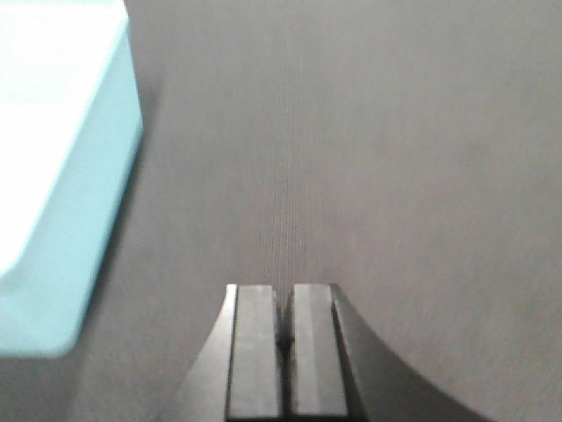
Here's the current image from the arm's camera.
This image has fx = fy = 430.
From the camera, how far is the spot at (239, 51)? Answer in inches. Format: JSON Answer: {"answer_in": 20.6}
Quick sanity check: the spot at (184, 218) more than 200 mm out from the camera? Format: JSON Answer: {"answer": true}
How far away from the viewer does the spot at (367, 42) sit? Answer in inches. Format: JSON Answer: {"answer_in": 21.1}
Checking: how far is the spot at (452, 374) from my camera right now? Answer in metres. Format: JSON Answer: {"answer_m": 0.269}
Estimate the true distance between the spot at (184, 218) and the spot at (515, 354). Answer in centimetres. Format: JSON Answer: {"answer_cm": 25.1}
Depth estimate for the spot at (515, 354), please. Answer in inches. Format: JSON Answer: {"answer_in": 11.0}
